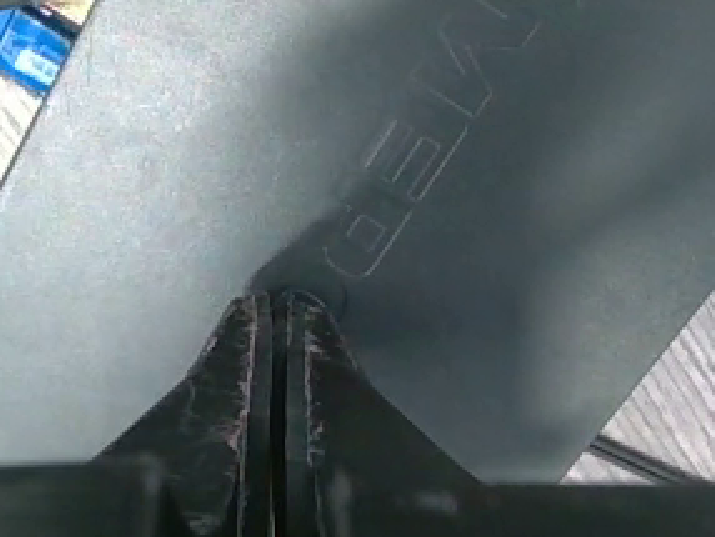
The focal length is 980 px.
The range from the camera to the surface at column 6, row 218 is 15 cm.
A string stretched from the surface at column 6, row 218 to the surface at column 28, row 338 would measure 2 cm.
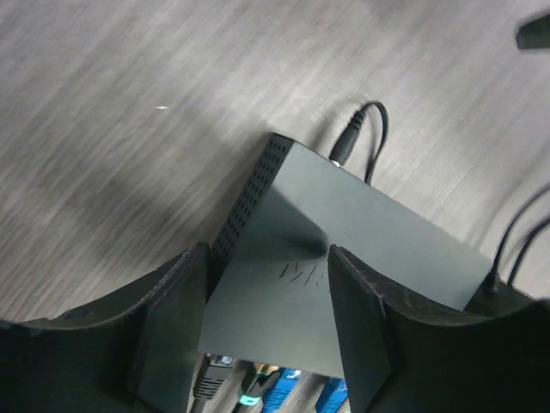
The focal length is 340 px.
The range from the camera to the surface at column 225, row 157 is 15 cm.
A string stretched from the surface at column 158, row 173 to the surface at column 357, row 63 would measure 10 cm.
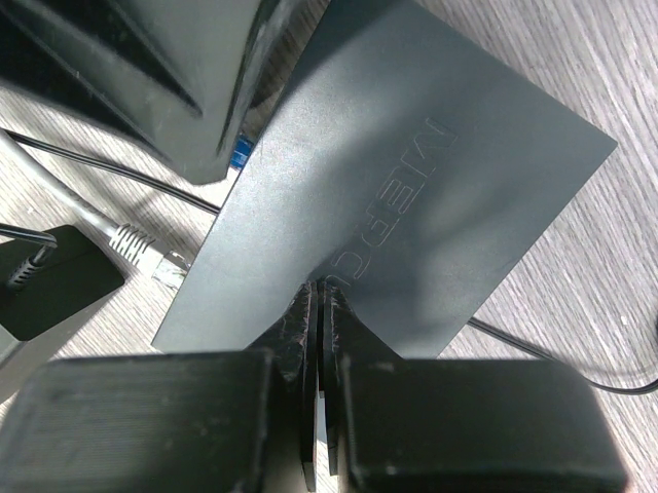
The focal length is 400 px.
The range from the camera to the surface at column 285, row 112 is 13 cm.
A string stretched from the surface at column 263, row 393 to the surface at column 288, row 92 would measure 11 cm.
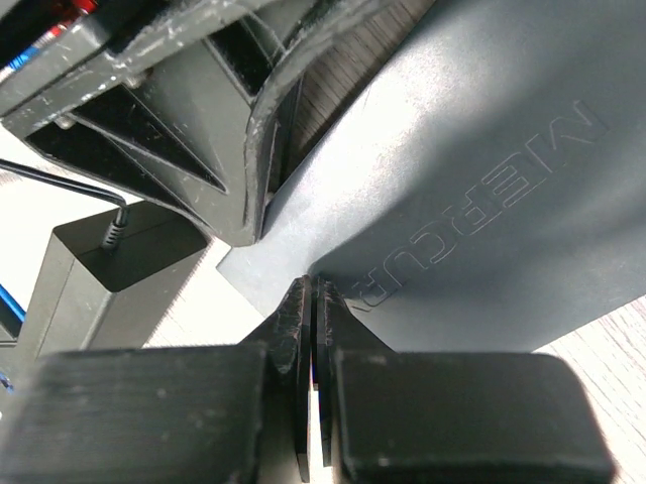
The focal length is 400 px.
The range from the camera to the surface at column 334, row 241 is 14 cm.
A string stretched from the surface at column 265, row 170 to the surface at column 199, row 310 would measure 13 cm.
